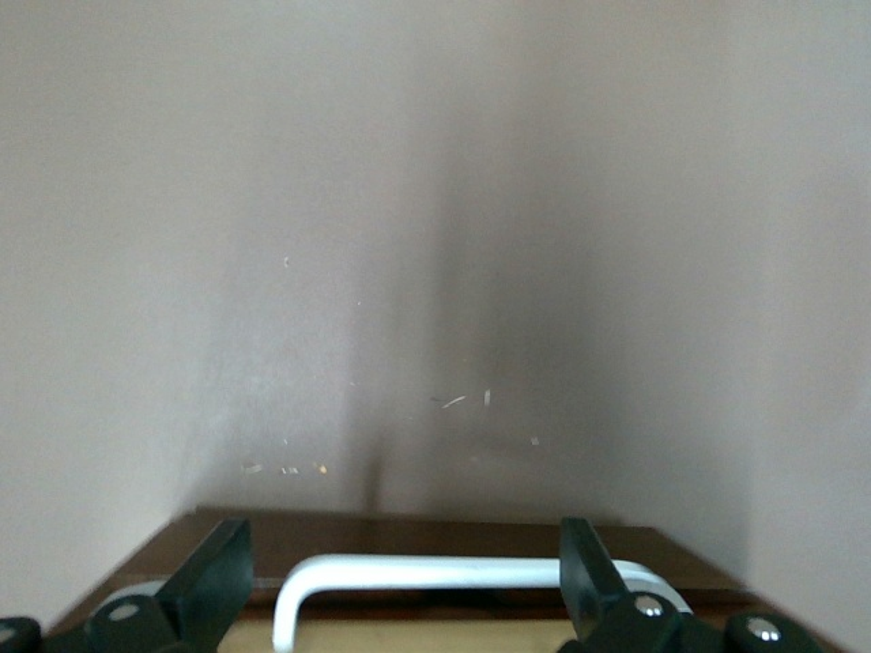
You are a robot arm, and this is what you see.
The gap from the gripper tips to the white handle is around 0.067 m.
